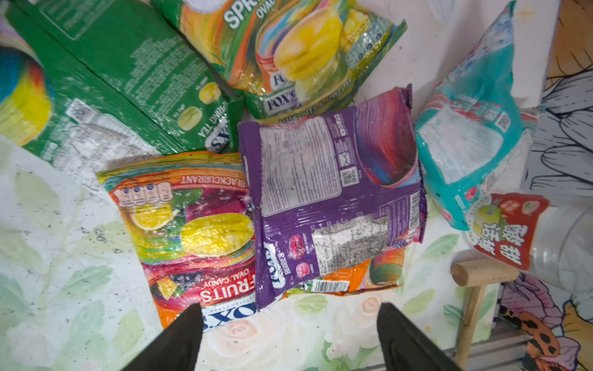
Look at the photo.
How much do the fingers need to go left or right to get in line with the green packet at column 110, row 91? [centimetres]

Something like 11.5 cm to the left.

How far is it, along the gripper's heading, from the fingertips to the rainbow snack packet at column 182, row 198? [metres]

0.061 m from the fingertips.

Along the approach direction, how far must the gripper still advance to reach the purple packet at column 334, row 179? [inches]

Close to 2.8 in.

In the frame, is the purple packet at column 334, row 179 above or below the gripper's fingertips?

The purple packet at column 334, row 179 appears above the gripper's fingertips in the frame.

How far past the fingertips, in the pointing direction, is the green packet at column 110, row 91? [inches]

3.2 in in the pointing direction.

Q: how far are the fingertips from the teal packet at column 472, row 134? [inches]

Around 8.0 in to the teal packet at column 472, row 134.

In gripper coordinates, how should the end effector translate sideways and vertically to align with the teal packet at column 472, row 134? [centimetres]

In gripper coordinates, pointing the fingers straight at the teal packet at column 472, row 134 calls for a shift of 15.5 cm to the right and 5.1 cm up.

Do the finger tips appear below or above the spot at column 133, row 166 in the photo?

In the photo, the finger tips are below the spot at column 133, row 166.

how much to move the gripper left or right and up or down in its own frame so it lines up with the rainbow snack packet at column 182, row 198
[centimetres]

It's 7.4 cm to the left and 2.3 cm up.

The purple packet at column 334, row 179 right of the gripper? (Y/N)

Y.

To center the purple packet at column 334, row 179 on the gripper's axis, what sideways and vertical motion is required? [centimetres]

The sideways and vertical offset from the gripper's axis to the purple packet at column 334, row 179 is 2.9 cm to the right and 3.1 cm up.

